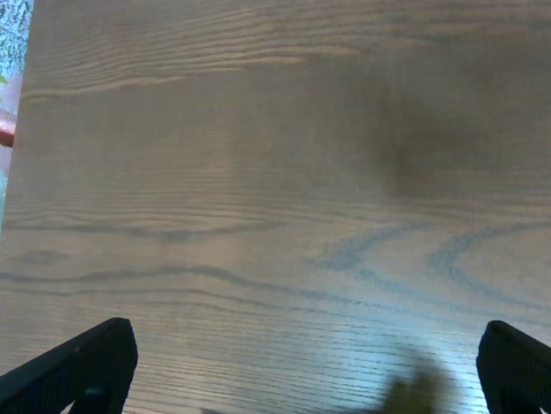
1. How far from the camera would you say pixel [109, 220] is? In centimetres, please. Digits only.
48.4
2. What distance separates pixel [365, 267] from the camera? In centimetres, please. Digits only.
35.6
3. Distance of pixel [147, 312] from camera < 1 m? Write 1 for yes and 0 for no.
1
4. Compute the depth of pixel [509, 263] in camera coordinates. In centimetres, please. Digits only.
30.8
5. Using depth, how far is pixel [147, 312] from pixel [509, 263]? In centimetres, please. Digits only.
38.4
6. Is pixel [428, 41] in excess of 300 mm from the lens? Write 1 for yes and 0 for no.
1
